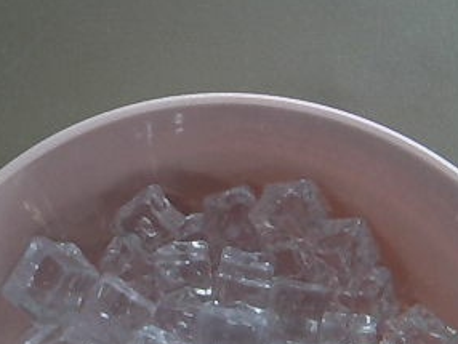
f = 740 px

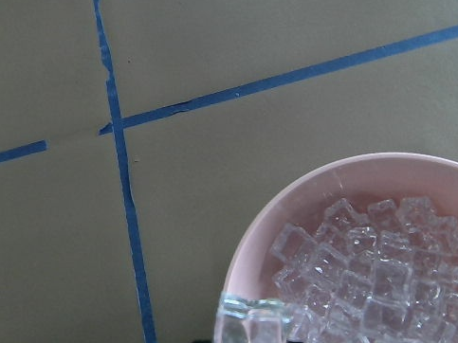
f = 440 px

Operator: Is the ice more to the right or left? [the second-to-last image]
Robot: left
